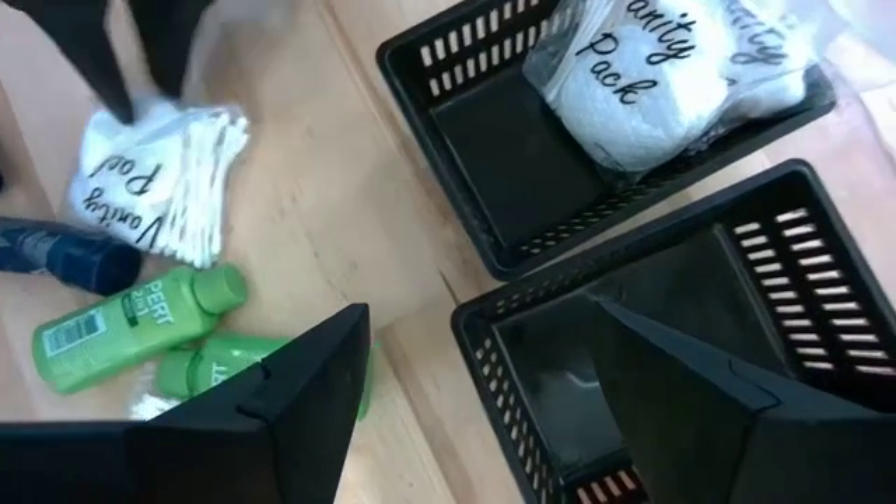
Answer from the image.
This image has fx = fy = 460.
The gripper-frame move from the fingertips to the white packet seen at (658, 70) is 7.2 cm to the right, 5.9 cm up and 9.3 cm forward.
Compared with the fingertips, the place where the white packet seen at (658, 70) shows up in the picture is higher.
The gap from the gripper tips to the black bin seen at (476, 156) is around 14.4 cm.
